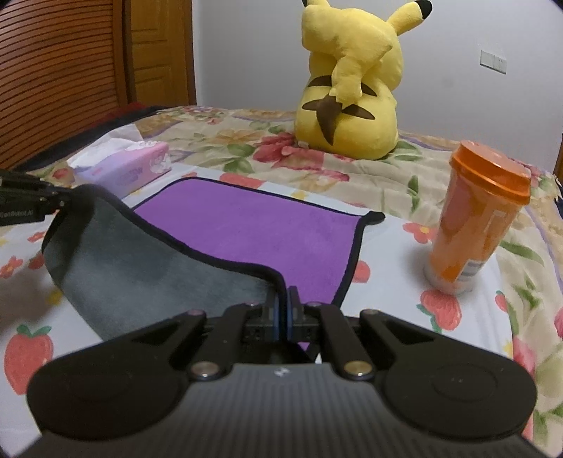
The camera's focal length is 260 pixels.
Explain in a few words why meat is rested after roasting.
So it keeps its juices

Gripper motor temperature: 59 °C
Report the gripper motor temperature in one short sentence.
The gripper motor temperature is 59 °C.

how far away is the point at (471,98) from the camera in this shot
101.9 centimetres

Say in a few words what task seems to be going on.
Folding or unfolding a cloth

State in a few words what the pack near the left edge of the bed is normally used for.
Holding and dispensing tissues

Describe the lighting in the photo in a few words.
Bright and fairly even

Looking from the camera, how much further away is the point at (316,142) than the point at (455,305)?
32.4 centimetres

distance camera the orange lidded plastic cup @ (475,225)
16.9 centimetres

